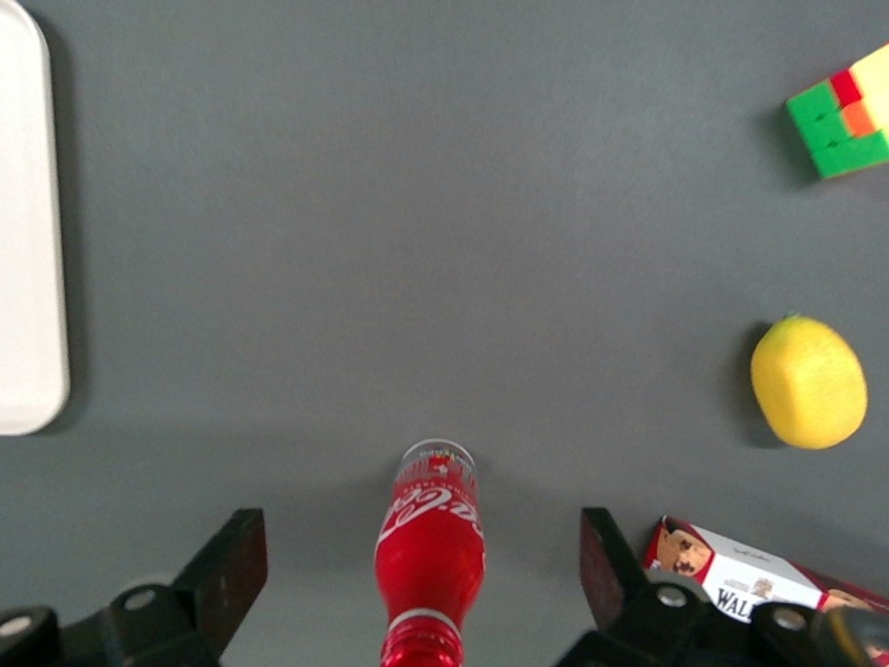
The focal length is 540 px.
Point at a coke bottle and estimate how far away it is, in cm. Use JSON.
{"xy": [429, 549], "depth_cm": 22.5}
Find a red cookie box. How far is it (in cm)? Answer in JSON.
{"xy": [757, 573], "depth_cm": 32.7}
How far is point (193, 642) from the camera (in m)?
0.08
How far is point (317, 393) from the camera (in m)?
0.35
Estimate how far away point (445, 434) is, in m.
0.35
